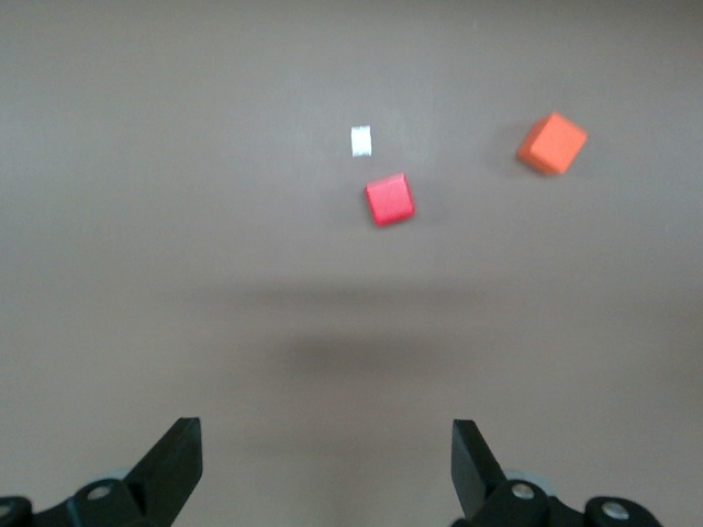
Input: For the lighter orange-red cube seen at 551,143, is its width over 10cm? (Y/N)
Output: N.
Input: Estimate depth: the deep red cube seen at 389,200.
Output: 50.4cm.
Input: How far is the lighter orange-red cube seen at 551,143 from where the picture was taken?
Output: 48.9cm.
